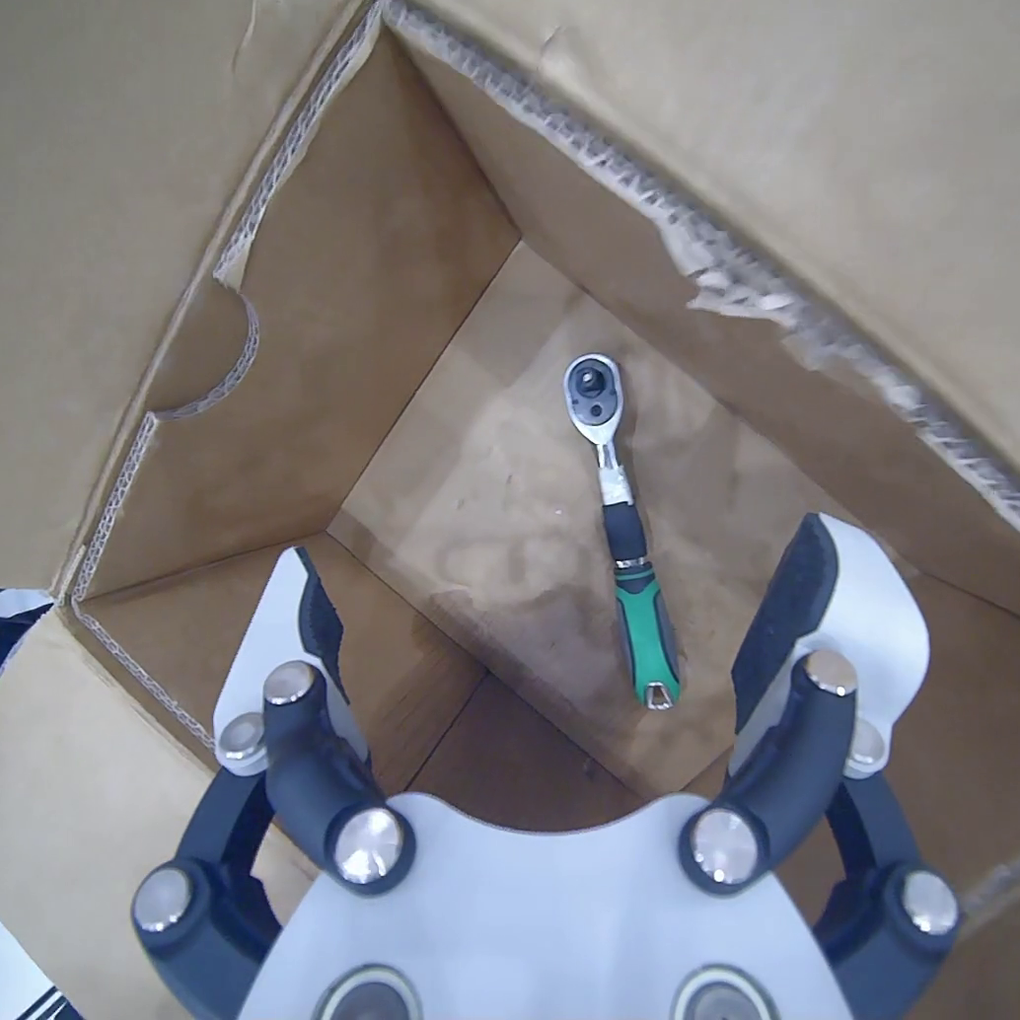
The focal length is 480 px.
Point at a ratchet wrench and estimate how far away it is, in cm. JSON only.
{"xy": [623, 541], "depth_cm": 25.8}
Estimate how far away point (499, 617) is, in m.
0.296
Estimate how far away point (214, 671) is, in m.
0.181
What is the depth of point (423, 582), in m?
0.299
